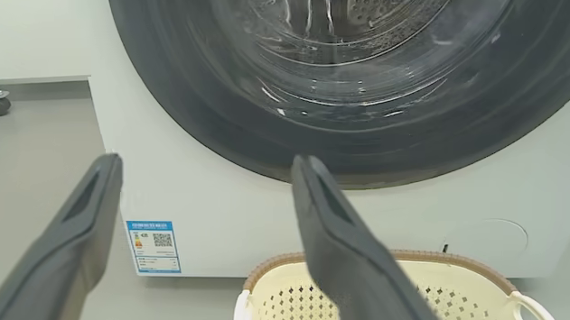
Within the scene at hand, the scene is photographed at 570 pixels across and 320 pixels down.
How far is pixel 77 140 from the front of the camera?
100.8 cm

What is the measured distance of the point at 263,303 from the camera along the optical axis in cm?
53.7

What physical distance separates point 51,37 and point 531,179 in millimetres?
1091

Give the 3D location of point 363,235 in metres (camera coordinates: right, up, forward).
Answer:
(0.013, -0.013, 0.086)

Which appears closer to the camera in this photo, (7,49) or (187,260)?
(187,260)

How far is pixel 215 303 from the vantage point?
651 millimetres

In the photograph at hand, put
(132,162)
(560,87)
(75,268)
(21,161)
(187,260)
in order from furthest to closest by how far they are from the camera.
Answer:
(21,161), (187,260), (132,162), (560,87), (75,268)

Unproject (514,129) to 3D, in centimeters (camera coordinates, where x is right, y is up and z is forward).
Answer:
(21.9, 3.2, 47.5)

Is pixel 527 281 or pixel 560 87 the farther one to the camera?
pixel 527 281

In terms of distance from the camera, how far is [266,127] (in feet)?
1.581

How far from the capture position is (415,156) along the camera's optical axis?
495mm

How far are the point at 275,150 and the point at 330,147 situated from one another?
58 millimetres

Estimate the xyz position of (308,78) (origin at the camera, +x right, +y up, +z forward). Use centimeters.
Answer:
(2.5, 9.0, 50.1)

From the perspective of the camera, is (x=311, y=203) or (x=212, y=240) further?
(x=212, y=240)

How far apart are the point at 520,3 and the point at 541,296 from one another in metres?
0.428

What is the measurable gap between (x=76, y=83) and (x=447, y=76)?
1.137 metres

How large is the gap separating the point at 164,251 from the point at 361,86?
0.346 m

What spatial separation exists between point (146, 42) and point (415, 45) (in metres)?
0.281

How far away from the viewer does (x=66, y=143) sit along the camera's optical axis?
3.263 feet

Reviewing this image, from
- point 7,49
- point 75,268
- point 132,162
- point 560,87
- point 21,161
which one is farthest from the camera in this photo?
point 7,49

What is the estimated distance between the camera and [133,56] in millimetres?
424

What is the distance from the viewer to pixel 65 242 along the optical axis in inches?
3.05

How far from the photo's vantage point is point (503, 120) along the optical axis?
0.471 metres
